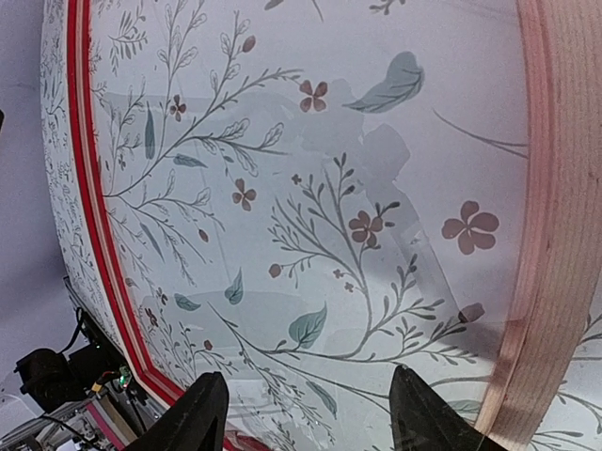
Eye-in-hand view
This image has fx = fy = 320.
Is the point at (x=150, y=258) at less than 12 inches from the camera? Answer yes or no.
yes
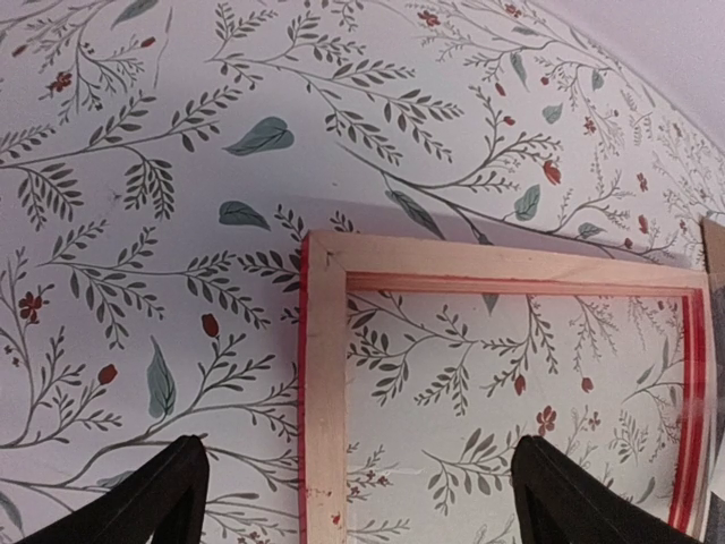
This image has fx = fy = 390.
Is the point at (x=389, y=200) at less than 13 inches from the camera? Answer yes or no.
yes
